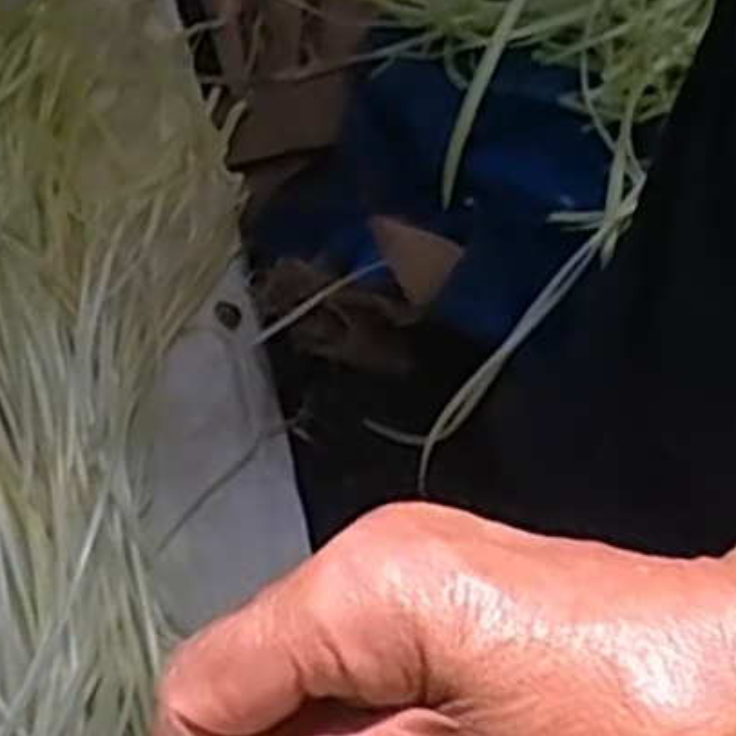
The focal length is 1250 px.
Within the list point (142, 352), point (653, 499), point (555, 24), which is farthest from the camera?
point (142, 352)

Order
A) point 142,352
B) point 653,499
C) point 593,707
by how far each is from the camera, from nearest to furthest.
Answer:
1. point 593,707
2. point 653,499
3. point 142,352

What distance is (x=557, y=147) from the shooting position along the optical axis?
26.54 inches

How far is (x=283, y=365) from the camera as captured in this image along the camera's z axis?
29.91 inches

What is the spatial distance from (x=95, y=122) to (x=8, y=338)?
0.568 ft

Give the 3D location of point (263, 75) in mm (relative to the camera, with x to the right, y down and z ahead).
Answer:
(-73, -205, 876)

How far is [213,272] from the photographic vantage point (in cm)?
77.5

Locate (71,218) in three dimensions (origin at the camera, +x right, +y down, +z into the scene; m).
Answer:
(-0.191, -0.096, 0.794)

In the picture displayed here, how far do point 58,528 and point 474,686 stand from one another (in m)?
0.489

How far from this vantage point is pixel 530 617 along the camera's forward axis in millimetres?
256

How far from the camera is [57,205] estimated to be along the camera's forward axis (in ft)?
2.634

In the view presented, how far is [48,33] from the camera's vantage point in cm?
85.2

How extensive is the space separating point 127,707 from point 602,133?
0.387 meters

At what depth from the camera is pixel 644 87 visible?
632 millimetres

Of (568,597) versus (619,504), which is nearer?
(568,597)

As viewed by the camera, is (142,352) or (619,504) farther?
(142,352)

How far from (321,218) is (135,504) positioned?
195mm

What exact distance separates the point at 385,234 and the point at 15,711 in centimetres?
30.8

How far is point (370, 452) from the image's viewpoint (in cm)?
75.5

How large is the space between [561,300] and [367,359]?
0.140 metres

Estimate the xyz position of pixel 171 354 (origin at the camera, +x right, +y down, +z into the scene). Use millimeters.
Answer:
(-121, -8, 764)

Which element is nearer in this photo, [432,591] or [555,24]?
[432,591]

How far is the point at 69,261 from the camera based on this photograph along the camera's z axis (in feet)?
2.558
